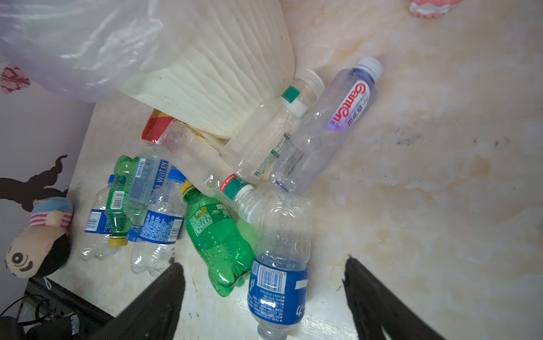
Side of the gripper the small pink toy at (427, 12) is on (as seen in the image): right
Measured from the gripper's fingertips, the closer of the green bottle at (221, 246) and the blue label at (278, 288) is the blue label.
